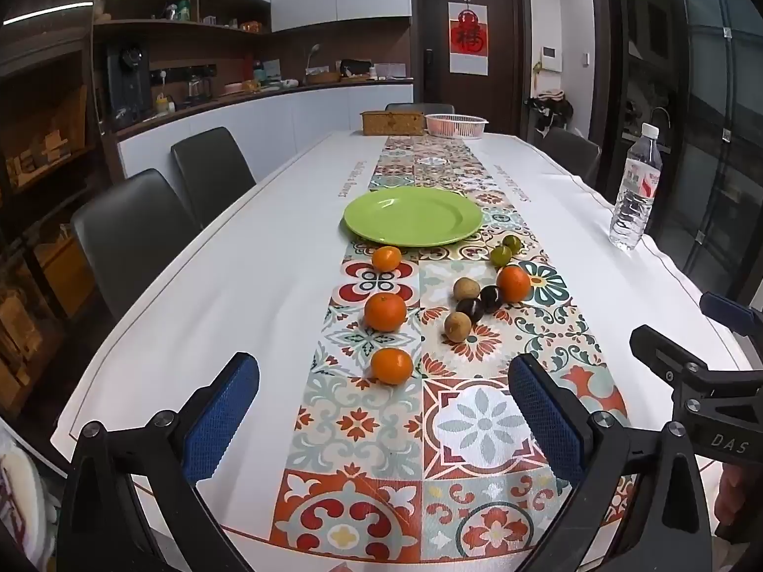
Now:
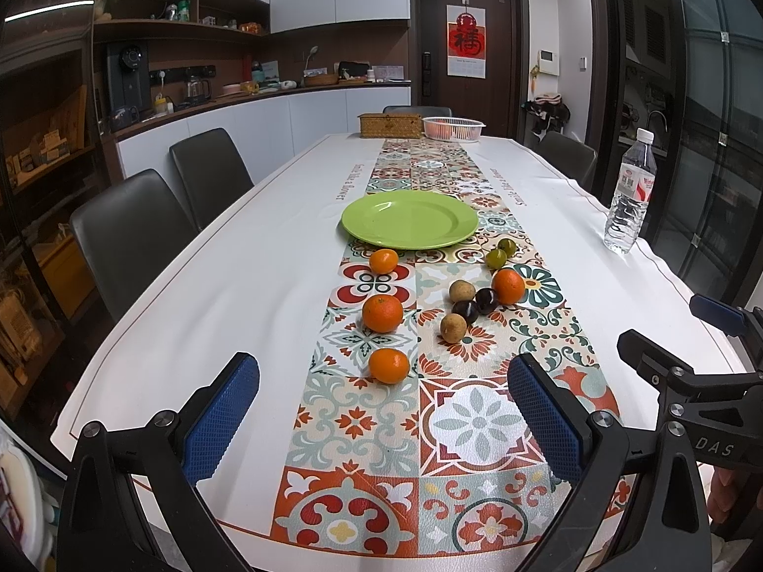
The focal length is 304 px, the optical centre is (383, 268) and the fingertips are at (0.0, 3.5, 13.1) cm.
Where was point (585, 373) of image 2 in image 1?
[592, 372]
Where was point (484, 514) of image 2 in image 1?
[489, 518]
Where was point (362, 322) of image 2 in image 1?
[364, 321]
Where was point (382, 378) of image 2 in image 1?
[385, 379]
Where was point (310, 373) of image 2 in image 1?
[311, 373]
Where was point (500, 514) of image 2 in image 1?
[505, 518]
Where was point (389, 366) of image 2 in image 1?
[392, 366]
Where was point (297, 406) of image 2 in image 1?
[298, 407]
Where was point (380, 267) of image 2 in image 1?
[383, 264]
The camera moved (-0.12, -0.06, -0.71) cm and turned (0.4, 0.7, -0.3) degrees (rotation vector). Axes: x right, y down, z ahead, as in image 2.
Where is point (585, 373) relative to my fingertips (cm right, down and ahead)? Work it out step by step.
In image 1: (592, 372)
Lens distortion: too large to triangulate
Estimated depth ≈ 23.9 cm
Right of the camera ≈ 19.9 cm
Down from the camera ≈ 10.3 cm
Offset = (right, down, depth) - fingertips = (19.9, 10.3, 23.9) - (0.0, 3.5, 13.1) = (19.9, 6.8, 10.8) cm
Between the fingers? no
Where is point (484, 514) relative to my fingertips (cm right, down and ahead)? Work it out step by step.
In image 1: (489, 518)
Lens distortion: too large to triangulate
Estimated depth ≈ 14.9 cm
Right of the camera ≈ 7.0 cm
Down from the camera ≈ 16.8 cm
Offset = (right, down, depth) - fingertips = (7.0, 16.8, 14.9) - (0.0, 3.5, 13.1) = (7.0, 13.3, 1.8) cm
Between the fingers? no
